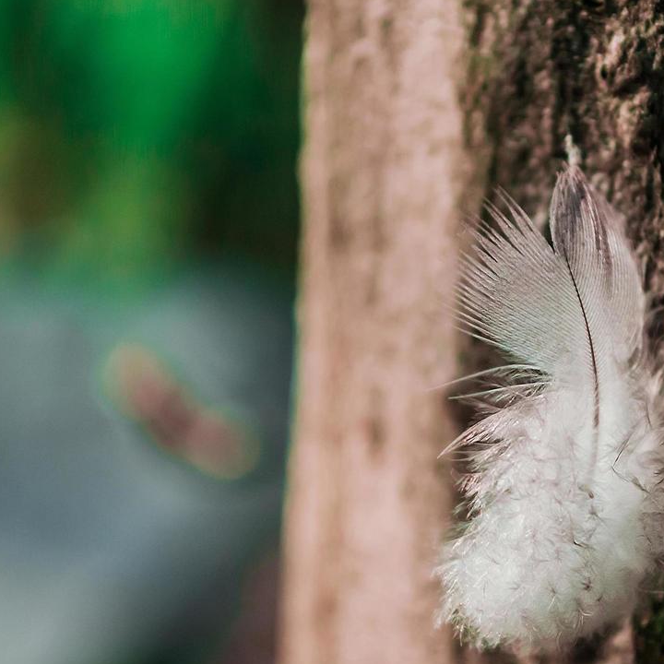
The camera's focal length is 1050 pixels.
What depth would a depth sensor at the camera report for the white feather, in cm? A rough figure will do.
13
